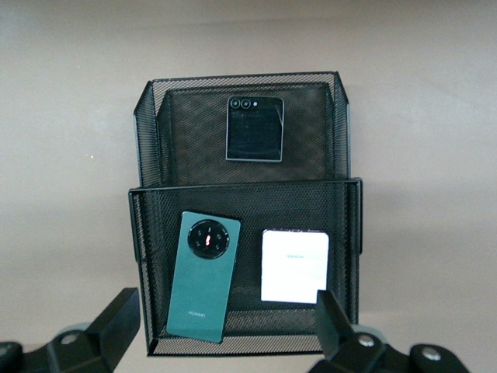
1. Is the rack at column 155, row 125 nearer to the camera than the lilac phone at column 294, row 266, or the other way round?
The lilac phone.
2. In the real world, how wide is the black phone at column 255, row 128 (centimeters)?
Approximately 6.9 centimeters.
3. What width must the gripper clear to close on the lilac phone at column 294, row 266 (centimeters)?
Approximately 7.4 centimeters.
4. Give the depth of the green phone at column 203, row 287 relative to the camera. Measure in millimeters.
Approximately 356 millimeters.
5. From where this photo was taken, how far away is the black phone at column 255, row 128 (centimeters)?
Approximately 38.3 centimeters.
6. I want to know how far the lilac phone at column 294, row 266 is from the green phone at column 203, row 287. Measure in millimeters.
Approximately 110 millimeters.
